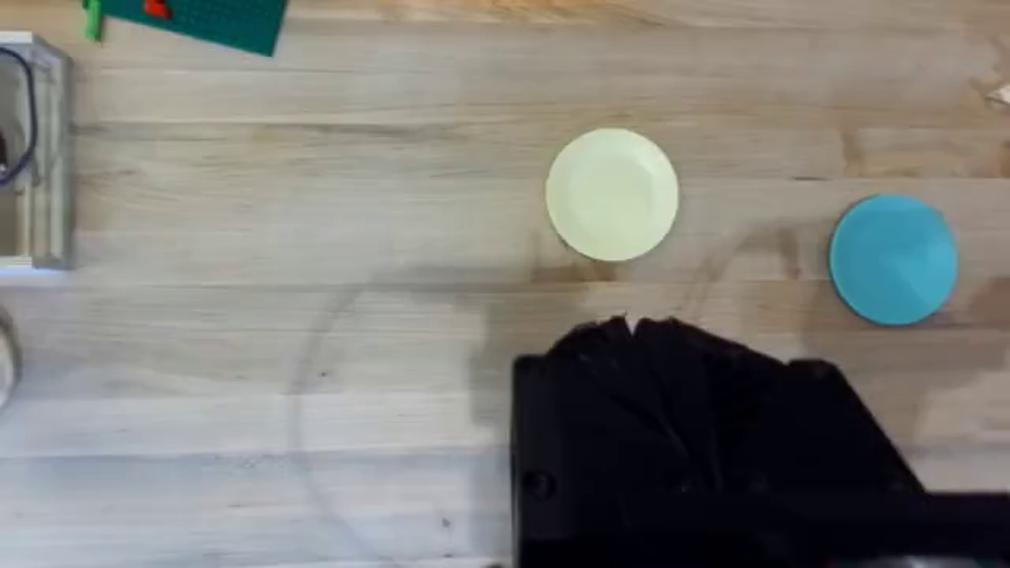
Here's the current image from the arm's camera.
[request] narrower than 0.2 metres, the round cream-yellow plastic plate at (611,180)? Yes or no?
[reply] yes
